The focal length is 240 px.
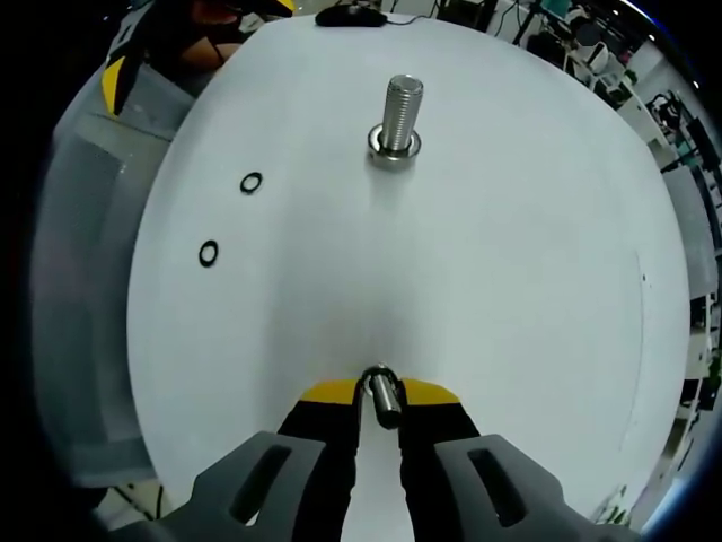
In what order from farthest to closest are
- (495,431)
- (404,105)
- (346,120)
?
(346,120)
(495,431)
(404,105)

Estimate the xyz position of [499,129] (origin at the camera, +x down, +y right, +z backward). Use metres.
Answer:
(-0.139, 0.123, -0.171)

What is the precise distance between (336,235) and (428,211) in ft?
0.20

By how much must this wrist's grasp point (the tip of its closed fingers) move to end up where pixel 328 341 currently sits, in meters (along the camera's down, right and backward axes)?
(-0.024, -0.027, -0.008)

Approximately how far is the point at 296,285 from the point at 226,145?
14.3 cm

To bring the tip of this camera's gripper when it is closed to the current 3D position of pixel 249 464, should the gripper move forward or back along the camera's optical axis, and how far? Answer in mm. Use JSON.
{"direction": "back", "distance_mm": 83}

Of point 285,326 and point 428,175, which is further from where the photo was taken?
point 428,175

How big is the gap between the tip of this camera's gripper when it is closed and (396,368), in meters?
0.02

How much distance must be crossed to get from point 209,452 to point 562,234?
33.5 centimetres

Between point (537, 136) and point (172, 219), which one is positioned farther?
point (537, 136)

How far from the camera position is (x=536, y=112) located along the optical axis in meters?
0.18

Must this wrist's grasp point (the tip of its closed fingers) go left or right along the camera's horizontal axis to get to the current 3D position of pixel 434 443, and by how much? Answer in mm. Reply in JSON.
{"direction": "right", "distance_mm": 17}

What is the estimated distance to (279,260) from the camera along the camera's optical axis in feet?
0.46

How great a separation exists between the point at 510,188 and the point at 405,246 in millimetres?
105

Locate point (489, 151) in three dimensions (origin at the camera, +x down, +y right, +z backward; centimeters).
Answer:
(-10.5, 10.0, -16.4)

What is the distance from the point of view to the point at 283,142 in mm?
156

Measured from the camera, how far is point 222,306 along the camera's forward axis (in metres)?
0.13

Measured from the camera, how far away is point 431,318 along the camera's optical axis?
138mm

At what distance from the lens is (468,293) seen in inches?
5.58

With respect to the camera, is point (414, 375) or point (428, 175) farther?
point (428, 175)

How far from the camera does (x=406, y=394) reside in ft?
0.31

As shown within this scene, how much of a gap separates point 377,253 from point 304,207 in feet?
0.19

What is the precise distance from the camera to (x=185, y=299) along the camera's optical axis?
132 mm

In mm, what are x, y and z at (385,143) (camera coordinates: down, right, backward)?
(-85, 10, -137)

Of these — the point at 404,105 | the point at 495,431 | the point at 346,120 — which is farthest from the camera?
the point at 346,120

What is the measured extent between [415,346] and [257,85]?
286 millimetres

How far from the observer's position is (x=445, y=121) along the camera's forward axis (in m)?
0.17
